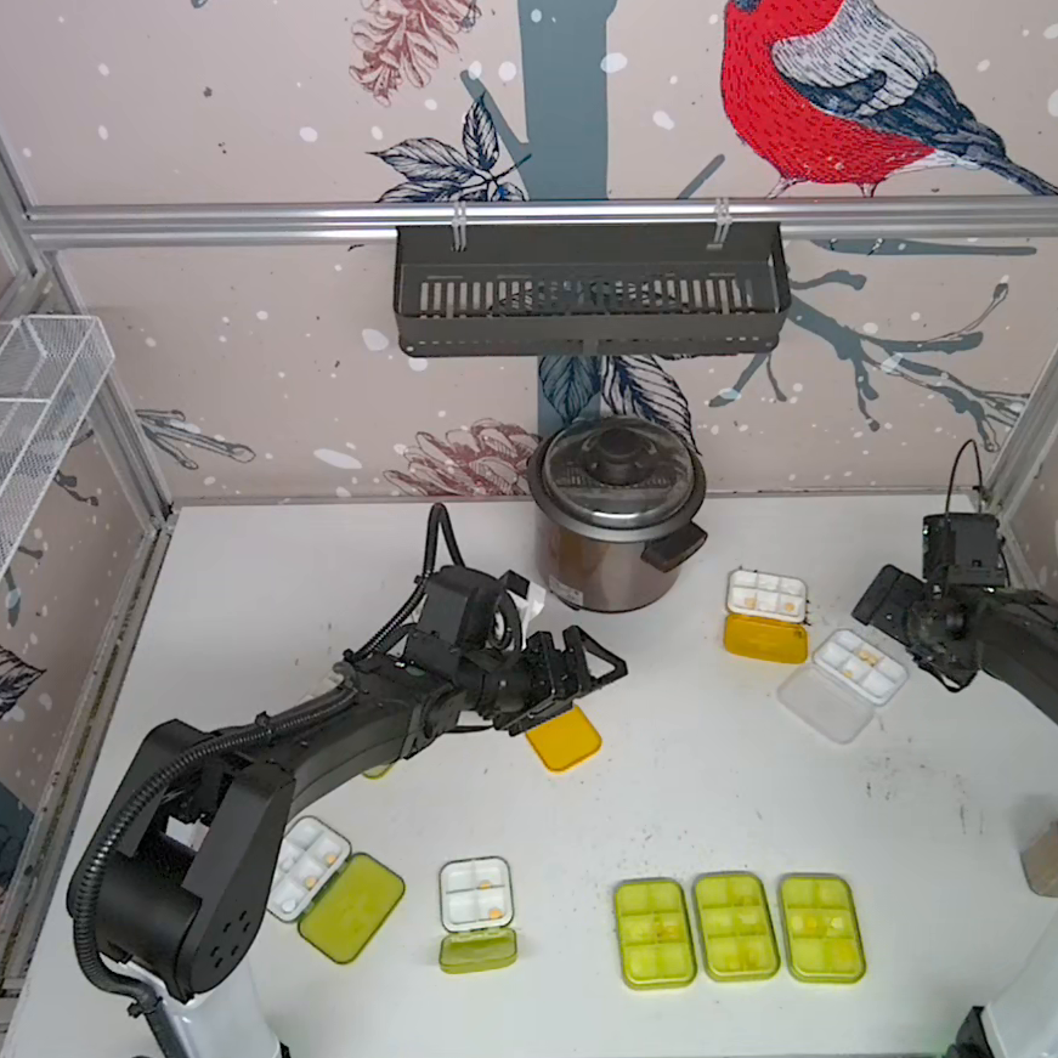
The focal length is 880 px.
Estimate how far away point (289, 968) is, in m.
0.85
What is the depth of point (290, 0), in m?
0.82
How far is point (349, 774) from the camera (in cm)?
61.2
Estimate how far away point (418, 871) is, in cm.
89.4
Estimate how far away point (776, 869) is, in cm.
90.5
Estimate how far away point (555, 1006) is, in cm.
82.7
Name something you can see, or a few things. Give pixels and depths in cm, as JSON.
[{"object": "green pillbox", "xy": [654, 928], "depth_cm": 85.3}, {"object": "large green pillbox front", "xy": [736, 920], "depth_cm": 85.9}, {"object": "green pillbox", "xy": [820, 920], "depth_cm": 85.8}, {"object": "small green pillbox front", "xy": [477, 897], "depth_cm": 87.6}, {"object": "black hanging wire basket", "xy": [723, 288], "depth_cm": 95.8}, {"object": "silver rice cooker", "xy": [615, 497], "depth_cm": 98.3}]
